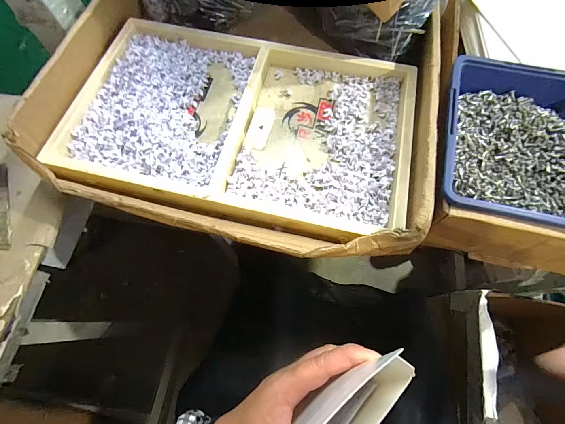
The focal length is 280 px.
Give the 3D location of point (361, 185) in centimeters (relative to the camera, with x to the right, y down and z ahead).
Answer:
(7.2, -2.5, 25.5)

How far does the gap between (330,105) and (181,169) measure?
16.6cm

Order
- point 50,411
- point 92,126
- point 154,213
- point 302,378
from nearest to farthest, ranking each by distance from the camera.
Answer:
point 302,378, point 154,213, point 92,126, point 50,411

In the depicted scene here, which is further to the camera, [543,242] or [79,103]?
[79,103]

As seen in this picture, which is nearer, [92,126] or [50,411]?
[92,126]

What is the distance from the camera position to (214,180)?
24.2 centimetres

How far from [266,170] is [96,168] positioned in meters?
0.152

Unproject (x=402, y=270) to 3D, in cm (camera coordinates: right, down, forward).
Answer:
(41.8, 20.6, 97.4)

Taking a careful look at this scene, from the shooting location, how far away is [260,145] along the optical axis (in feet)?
0.907

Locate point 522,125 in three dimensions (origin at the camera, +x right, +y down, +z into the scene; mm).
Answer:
(209, -76, 243)

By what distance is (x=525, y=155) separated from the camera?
0.783 ft

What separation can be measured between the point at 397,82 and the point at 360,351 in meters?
0.266

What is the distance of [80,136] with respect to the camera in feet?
0.861

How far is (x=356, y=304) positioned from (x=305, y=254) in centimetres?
49.1

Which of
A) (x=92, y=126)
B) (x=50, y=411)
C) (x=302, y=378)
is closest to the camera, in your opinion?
(x=302, y=378)

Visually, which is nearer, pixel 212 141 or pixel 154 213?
pixel 154 213

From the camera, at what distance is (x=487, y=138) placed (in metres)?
0.244

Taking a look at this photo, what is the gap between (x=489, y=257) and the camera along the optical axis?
0.243 meters

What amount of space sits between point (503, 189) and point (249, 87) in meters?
0.245

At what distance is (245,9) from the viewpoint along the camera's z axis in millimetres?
330

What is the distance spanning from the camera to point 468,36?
304 mm

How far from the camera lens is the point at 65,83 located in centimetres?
26.1

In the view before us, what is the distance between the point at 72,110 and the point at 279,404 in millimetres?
313
